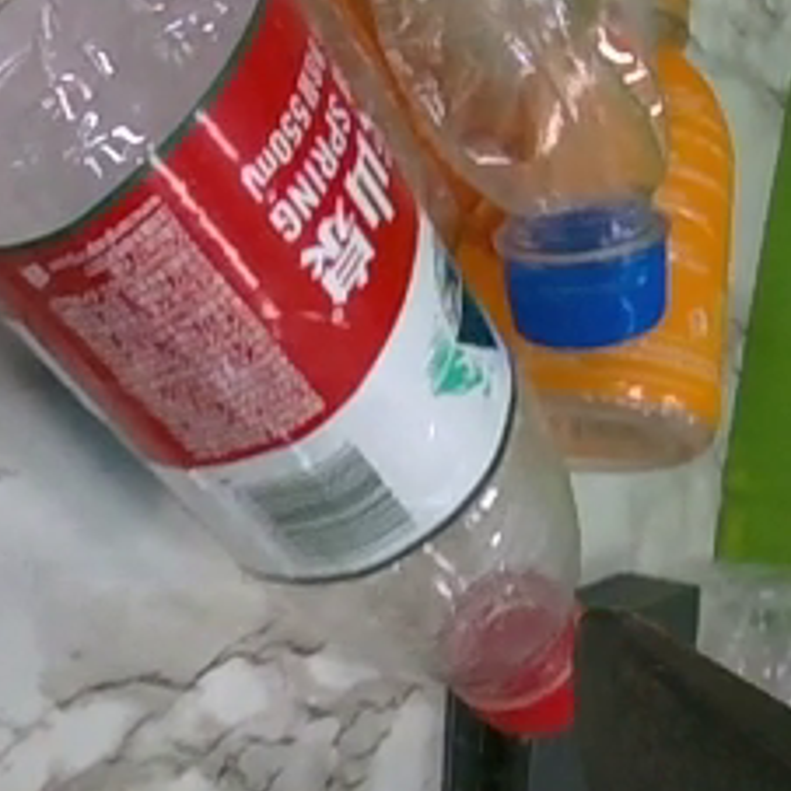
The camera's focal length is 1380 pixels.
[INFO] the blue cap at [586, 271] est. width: 3 centimeters.
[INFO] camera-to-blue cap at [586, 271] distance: 25 centimeters.
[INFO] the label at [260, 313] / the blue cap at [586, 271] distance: 9 centimeters.
